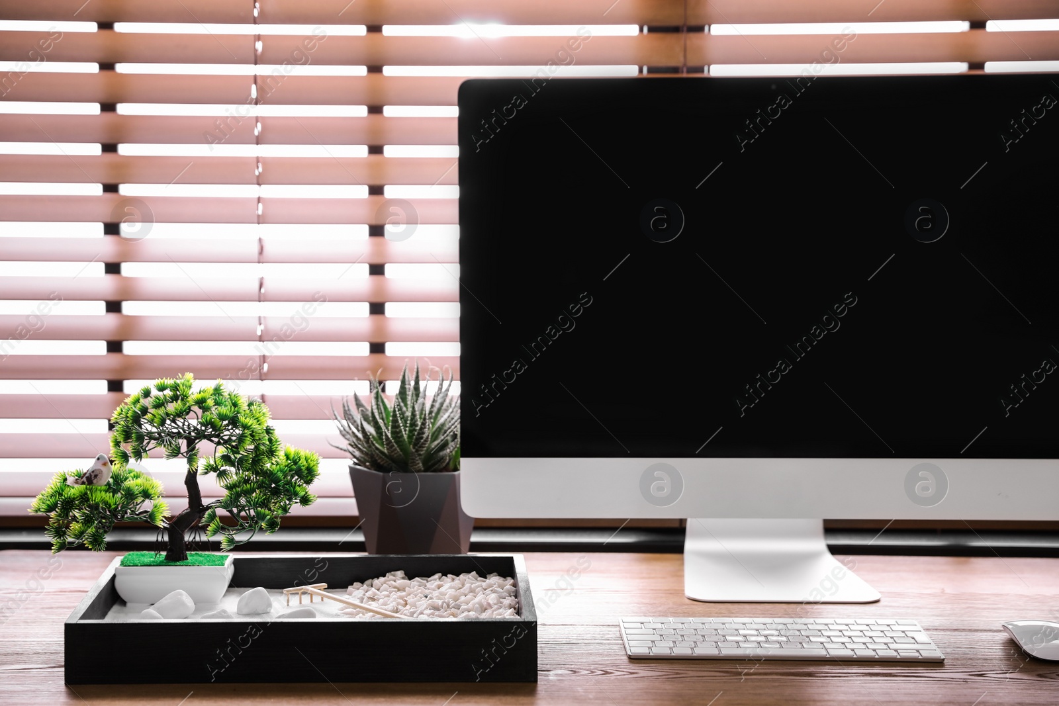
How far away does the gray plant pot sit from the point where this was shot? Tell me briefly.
Somewhere near 39.9 inches.
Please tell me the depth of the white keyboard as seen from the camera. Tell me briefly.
About 32.3 inches.
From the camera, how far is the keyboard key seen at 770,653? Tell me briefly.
About 31.2 inches from the camera.
